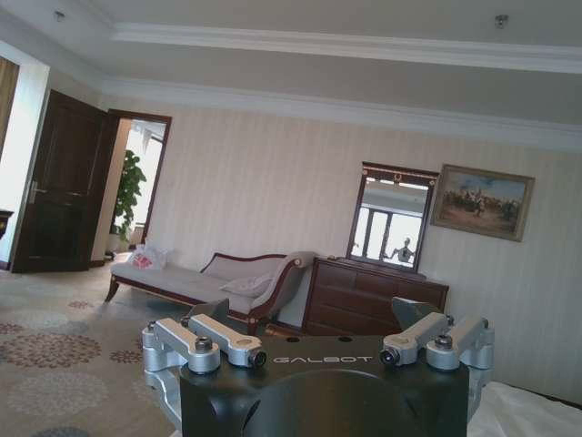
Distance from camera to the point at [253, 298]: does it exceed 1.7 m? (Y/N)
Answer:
Y
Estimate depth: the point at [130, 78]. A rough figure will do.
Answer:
about 4.1 m
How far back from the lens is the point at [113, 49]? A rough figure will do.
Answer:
about 3.3 m
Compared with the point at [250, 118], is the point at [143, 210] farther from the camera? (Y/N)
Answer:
Y
